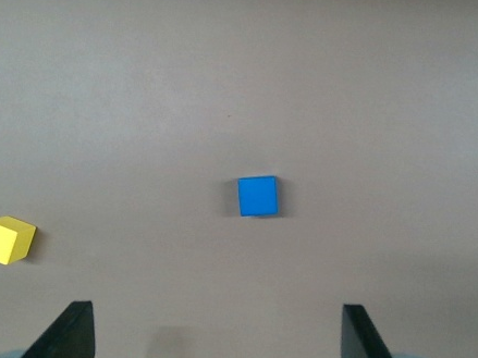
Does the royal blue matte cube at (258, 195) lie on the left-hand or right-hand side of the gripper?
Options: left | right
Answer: right
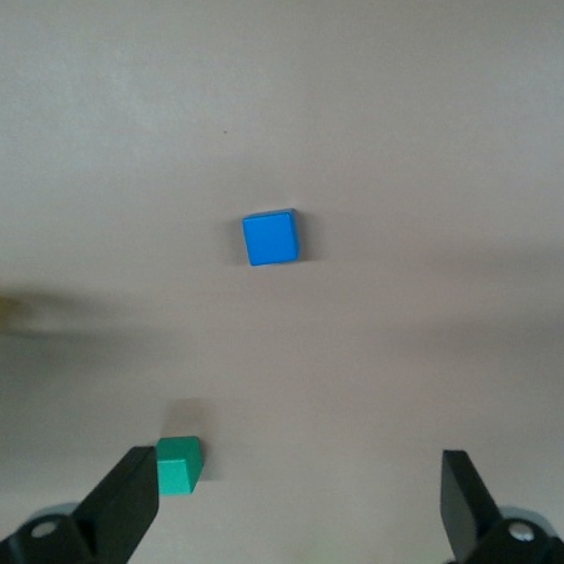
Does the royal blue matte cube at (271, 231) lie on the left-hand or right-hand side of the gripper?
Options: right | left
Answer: left
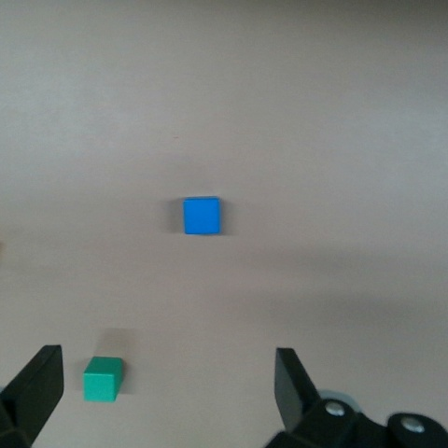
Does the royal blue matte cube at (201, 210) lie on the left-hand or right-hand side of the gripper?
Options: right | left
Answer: right
